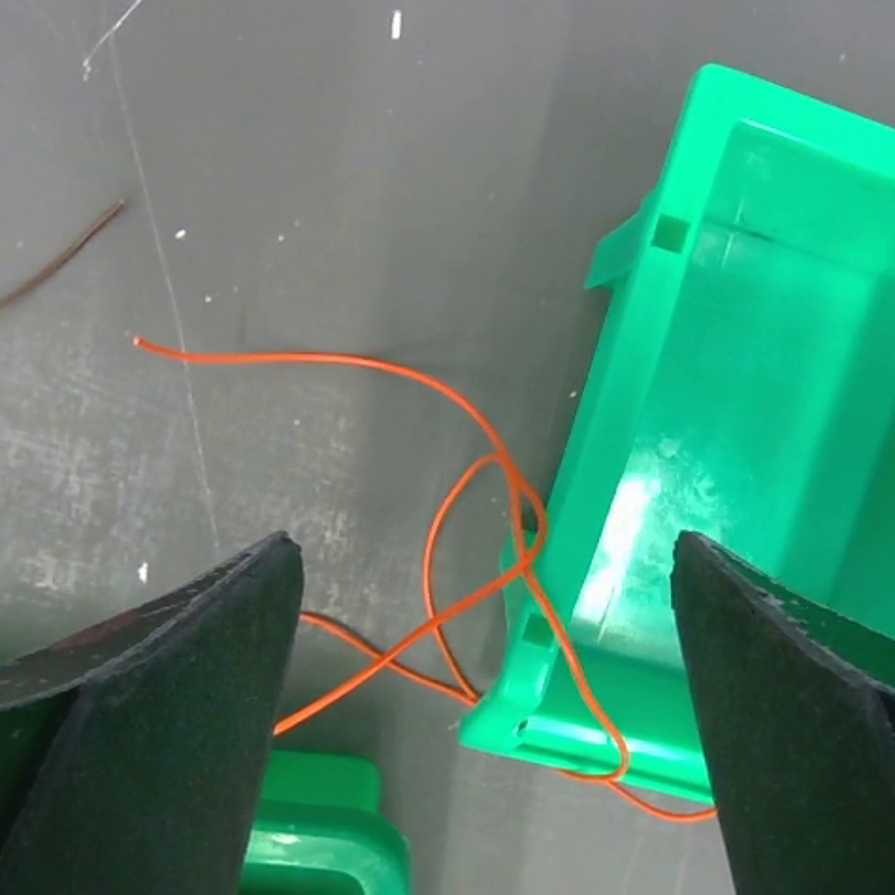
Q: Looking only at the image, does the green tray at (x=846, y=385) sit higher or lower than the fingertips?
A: In the image, the green tray at (x=846, y=385) appears higher than the fingertips.
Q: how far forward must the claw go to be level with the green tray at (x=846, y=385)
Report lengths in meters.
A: The green tray at (x=846, y=385): 0.086 meters.
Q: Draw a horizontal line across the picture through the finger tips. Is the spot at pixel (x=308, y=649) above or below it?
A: The spot at pixel (x=308, y=649) appears below the finger tips in the picture.
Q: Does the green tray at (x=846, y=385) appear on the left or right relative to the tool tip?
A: The answer is right.
